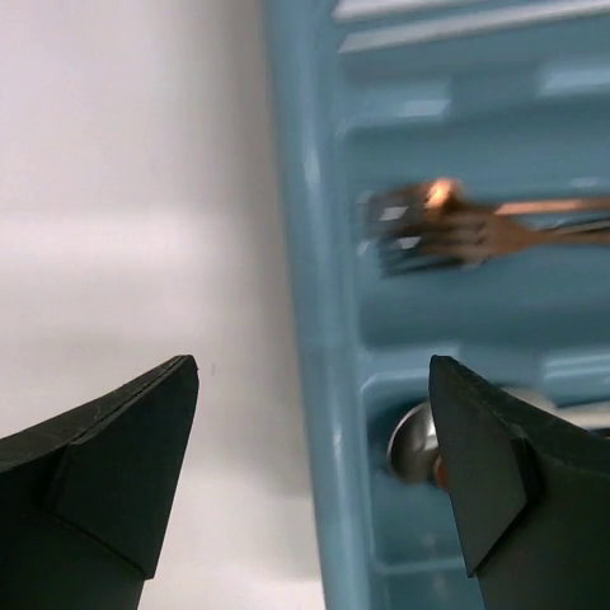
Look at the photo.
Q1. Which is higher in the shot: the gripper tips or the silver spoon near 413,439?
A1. In the shot, the gripper tips appear higher than the silver spoon near 413,439.

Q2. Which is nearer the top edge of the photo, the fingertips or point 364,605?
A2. The fingertips are nearer the top of the photo than point 364,605.

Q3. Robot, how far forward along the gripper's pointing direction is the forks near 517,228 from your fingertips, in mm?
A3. Close to 120mm.

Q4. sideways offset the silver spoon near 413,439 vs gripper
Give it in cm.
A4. My estimate is 5.3cm right.

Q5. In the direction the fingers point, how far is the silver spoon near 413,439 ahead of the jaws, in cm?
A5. Approximately 3.7cm.

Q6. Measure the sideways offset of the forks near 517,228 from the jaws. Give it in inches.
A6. I'd say 4.2in right.

